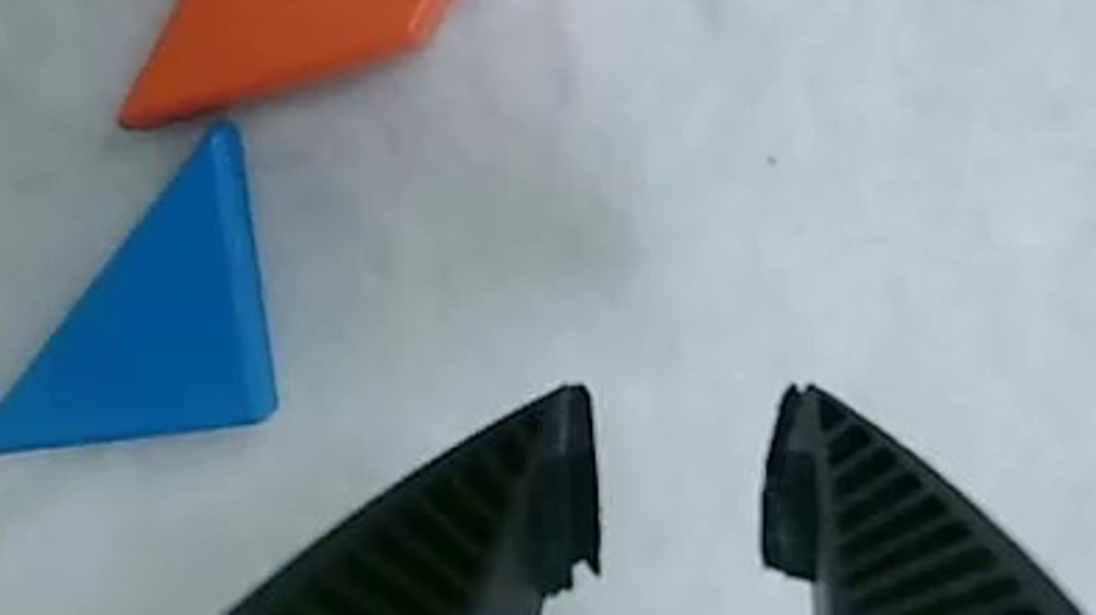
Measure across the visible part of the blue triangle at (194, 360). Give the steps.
Physical span ≈ 2.6 cm
Opposite edges: (92, 282), (270, 418)
Apparent span = √((270 - 92)² + (418 - 282)²) = 224 px
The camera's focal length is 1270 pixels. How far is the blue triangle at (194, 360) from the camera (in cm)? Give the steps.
Depth = focal length · physical span / apparent span = 1270 · 2.6 / 224 = 14.7 cm
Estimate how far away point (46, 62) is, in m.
0.15
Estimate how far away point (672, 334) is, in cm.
15.9
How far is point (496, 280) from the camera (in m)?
0.16
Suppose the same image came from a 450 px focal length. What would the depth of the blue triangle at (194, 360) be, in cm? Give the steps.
Depth = focal length · physical span / apparent span = 450 · 2.6 / 224 = 5.2 cm
